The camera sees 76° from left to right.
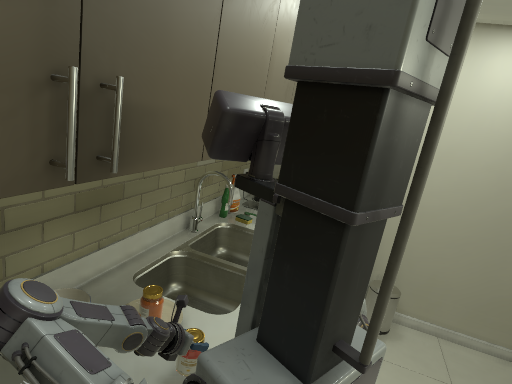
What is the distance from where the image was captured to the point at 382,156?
0.369 m

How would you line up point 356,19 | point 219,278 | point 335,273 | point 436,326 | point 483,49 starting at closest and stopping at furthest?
point 356,19, point 335,273, point 219,278, point 483,49, point 436,326

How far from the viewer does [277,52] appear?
1.389m

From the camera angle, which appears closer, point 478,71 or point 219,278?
point 219,278

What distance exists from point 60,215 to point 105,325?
1.956 feet

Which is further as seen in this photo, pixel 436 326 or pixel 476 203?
pixel 436 326

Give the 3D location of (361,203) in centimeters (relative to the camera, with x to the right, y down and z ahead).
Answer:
(12.0, 1.3, 36.8)

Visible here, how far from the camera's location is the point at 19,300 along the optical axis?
1.423 feet

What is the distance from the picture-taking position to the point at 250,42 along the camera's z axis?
1105 mm

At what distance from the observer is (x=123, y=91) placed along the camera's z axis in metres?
0.617

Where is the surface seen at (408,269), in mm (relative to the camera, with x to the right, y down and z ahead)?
(1297, 659, 2766)

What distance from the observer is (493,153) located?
95.10 inches

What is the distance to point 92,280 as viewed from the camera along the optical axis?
1.187 m

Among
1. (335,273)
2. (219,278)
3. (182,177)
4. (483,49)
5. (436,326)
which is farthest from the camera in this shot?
(436,326)

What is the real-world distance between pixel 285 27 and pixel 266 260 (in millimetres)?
1206

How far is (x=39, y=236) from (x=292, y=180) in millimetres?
878

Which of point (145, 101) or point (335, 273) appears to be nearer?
point (335, 273)

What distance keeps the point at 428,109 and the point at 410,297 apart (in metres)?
2.822

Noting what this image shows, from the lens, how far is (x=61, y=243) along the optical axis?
104.1 cm

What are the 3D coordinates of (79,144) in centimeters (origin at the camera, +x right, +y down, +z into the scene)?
(-30.0, -8.1, 55.2)

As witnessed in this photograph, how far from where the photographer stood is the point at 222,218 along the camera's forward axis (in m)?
2.056

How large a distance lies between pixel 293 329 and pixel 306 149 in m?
0.251

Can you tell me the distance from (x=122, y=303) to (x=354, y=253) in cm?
93.3
